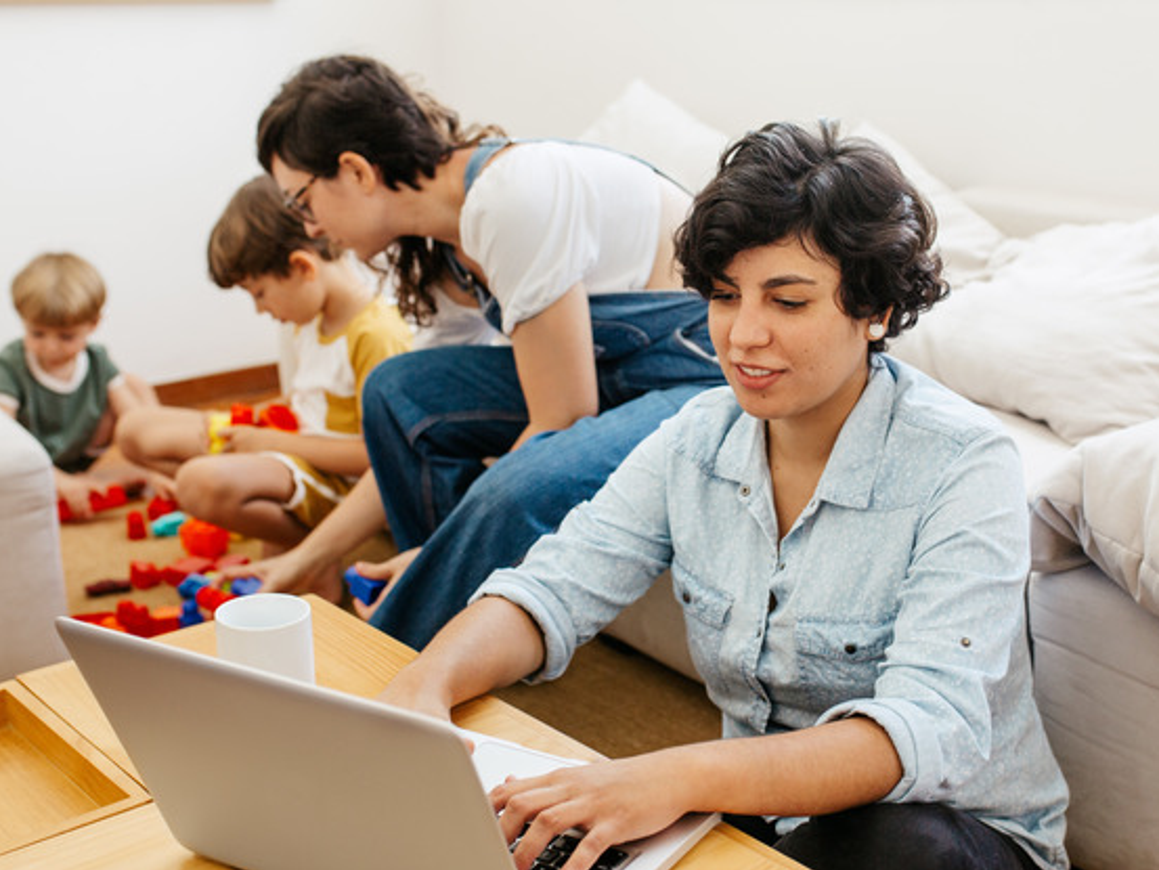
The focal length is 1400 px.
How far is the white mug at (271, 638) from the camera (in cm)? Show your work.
Edge pixels: (214, 636), (313, 636)
Real span: about 7.9 cm
Span in pixels = 313 - 214 = 99 px
Distance from the camera = focal length * real span / span in pixels = 1400 * 7.9 / 99 = 111.7 cm
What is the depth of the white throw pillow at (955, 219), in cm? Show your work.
Edge pixels: (868, 123), (974, 280)
Real span: about 33.6 cm
Span in pixels = sqrt((974 - 868)^2 + (280 - 123)^2) = 189 px
Distance from the camera = focal length * real span / span in pixels = 1400 * 33.6 / 189 = 248.9 cm
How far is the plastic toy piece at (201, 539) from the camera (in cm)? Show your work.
Edge pixels: (177, 536), (230, 536)
Real span: about 10.0 cm
Span in pixels = 230 - 177 = 53 px
Distance from the camera = focal length * real span / span in pixels = 1400 * 10.0 / 53 = 264.2 cm
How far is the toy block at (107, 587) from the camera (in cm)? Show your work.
Edge pixels: (83, 591), (131, 583)
Real span: about 8.7 cm
Span in pixels = sqrt((131 - 83)^2 + (591 - 583)^2) = 49 px
Distance from the camera = focal length * real span / span in pixels = 1400 * 8.7 / 49 = 248.6 cm
